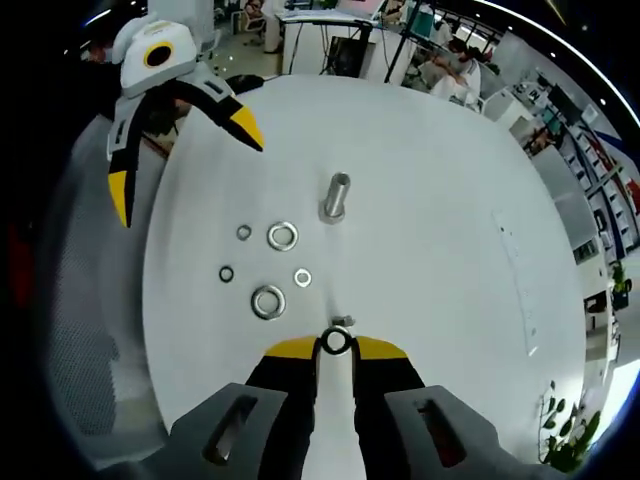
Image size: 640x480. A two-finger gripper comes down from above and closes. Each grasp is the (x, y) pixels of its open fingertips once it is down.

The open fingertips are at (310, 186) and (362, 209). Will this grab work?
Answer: Yes

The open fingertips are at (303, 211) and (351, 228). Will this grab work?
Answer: No

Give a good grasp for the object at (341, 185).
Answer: [[309, 186], [362, 210]]

